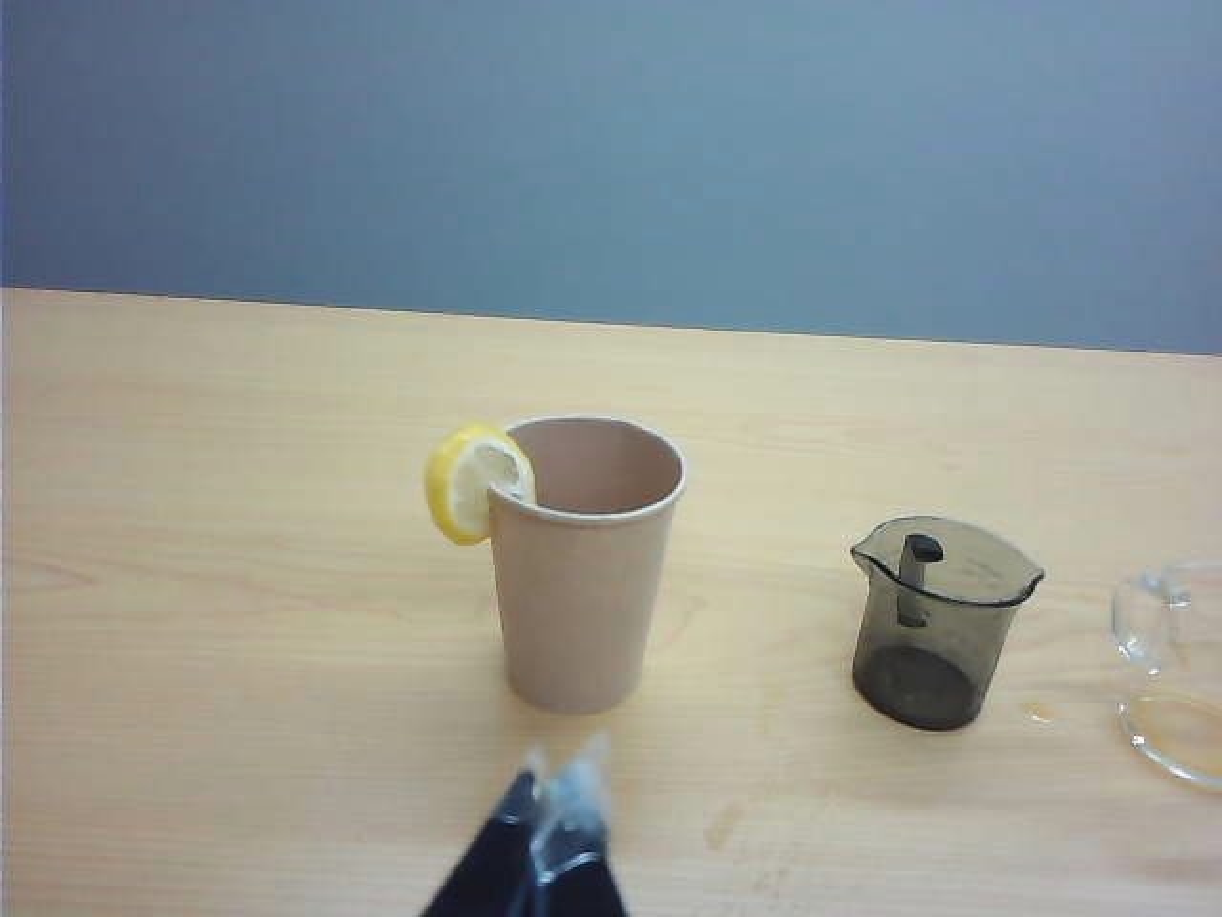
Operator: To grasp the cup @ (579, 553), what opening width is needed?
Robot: 5.9 cm.
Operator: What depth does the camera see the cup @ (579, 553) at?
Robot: 27.8 cm.
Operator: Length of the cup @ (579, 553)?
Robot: 11.0 cm.
